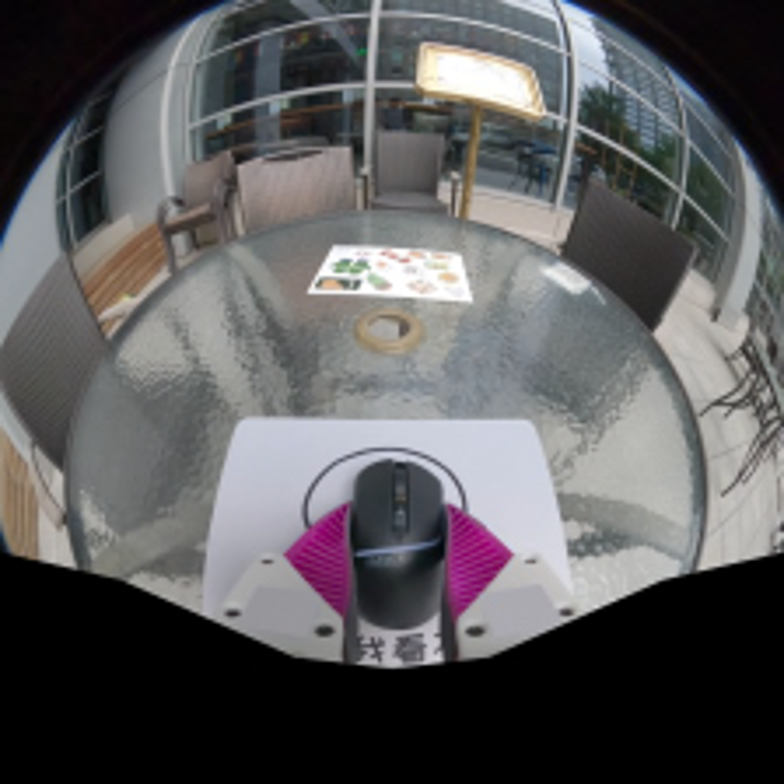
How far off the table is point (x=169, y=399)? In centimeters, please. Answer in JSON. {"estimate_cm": 0.0}
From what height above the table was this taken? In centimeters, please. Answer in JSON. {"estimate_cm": 21.9}
